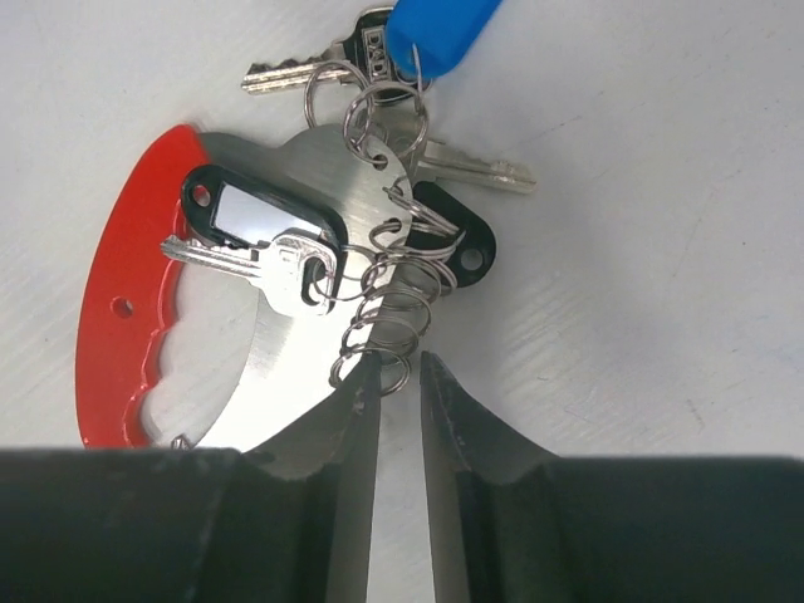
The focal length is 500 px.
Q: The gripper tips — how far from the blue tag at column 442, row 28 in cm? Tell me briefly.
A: About 9.5 cm straight-line.
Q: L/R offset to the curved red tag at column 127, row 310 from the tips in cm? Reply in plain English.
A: 8.6 cm left to line up with the curved red tag at column 127, row 310.
